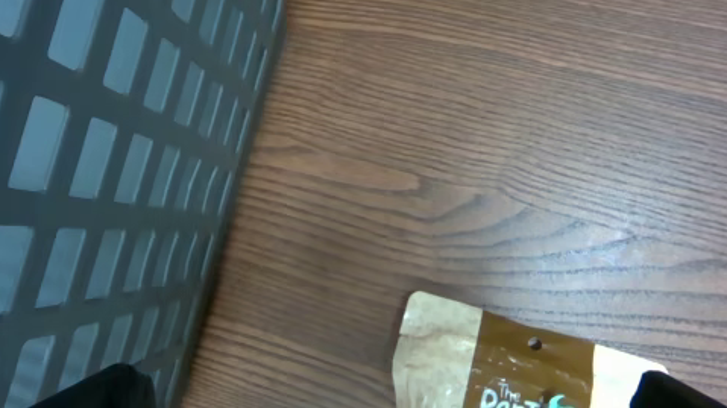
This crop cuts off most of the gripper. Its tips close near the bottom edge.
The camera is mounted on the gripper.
Please estimate how far the brown snack bag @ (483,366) lies ahead of the gripper tips along its pointing axis.
A: 22 centimeters B: 14 centimeters C: 37 centimeters D: 8 centimeters
-> B: 14 centimeters
Is the target, the brown snack bag, left or right of where the fingers are?
A: left B: right
-> B: right
